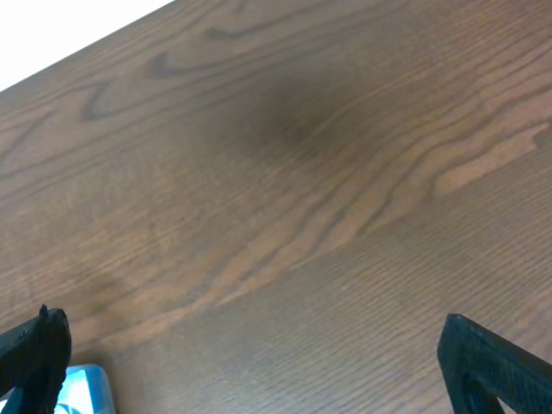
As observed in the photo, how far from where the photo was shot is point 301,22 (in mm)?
411

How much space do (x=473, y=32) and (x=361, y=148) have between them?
0.17 meters

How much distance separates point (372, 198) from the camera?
1.144ft

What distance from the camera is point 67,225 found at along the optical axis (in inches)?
14.83

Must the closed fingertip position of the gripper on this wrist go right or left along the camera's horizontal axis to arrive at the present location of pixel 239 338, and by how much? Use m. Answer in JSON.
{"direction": "left", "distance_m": 0.026}

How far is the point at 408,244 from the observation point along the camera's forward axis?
33.4 centimetres

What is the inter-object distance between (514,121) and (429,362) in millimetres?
231

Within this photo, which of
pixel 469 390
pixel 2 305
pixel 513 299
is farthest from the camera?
pixel 2 305

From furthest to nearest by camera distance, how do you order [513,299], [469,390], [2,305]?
1. [2,305]
2. [513,299]
3. [469,390]

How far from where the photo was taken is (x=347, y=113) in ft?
1.23

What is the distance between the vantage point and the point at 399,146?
1.179 feet

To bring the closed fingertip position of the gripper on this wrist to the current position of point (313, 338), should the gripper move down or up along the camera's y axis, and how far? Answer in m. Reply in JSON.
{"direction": "down", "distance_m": 0.078}

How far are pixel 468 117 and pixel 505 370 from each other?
0.34 meters

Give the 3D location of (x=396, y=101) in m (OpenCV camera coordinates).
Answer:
(0.118, -0.103, 0.372)

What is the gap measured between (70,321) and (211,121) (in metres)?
0.24

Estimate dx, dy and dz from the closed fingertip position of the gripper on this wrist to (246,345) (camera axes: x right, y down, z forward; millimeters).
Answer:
(-20, 87, 231)

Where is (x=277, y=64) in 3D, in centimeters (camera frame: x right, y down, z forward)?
(0.2, -15.2, 40.0)

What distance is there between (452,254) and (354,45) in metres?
0.23

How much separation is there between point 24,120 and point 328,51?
1.171ft

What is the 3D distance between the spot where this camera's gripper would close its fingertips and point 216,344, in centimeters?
25.4

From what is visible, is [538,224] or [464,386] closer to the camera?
[464,386]

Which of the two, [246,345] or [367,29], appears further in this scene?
[367,29]

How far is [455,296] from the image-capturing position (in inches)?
12.54

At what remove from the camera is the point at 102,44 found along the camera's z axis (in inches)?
17.06

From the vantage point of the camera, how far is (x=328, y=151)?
0.37 m

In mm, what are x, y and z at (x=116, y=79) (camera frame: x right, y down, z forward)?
(-184, -147, 419)

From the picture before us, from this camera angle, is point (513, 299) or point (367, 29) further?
point (367, 29)
